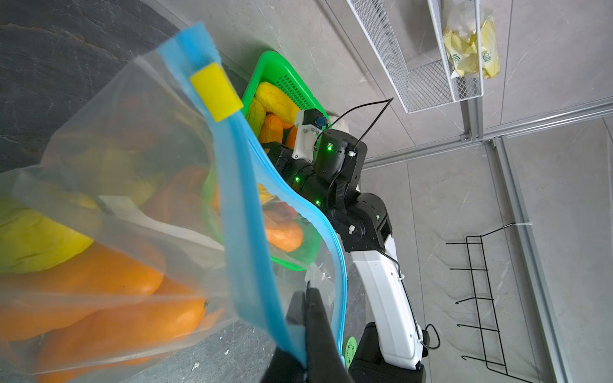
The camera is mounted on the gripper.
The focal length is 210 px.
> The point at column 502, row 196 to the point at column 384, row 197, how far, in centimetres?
about 37.4 cm
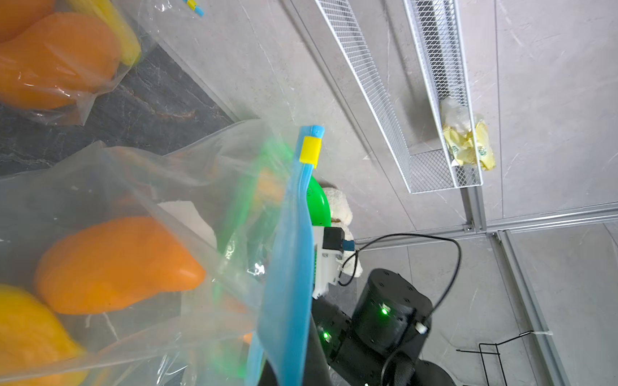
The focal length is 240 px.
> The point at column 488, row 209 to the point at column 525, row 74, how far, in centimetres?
about 43.8 cm
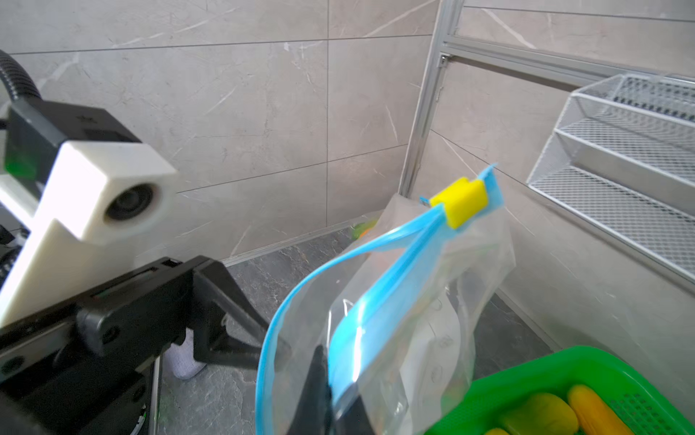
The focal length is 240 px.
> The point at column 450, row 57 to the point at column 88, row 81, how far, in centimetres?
about 70.9 cm
